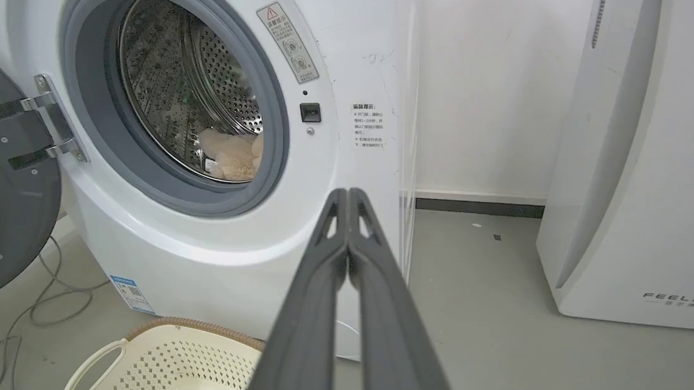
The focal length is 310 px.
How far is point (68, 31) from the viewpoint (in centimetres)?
36.6

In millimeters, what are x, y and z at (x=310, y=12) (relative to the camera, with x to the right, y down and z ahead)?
(-33, -166, 270)

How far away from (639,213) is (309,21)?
1.758 feet

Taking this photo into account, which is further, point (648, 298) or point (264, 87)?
point (648, 298)

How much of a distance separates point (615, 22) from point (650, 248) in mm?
350

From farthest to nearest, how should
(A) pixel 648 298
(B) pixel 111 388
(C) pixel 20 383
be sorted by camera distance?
(C) pixel 20 383
(A) pixel 648 298
(B) pixel 111 388

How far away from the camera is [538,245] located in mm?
741

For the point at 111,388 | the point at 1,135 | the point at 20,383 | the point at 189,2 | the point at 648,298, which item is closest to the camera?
the point at 189,2

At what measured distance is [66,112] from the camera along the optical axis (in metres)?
0.446

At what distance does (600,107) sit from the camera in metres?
0.469

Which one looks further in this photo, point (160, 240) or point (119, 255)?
point (119, 255)

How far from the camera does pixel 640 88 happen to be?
40.3 cm

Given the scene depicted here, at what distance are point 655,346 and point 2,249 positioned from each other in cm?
113.6

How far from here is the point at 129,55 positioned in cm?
49.0

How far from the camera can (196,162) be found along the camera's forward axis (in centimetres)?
59.5

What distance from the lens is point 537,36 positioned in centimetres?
64.4

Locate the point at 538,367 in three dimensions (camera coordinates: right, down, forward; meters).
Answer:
(0.345, 0.311, 0.565)

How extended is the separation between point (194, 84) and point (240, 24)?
0.380 meters

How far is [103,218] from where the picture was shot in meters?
0.536

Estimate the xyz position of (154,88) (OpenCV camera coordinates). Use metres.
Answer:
(-0.358, -0.199, 0.554)

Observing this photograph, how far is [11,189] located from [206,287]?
0.329 metres

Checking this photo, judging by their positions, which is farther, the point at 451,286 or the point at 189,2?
the point at 451,286

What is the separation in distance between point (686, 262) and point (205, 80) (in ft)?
3.052
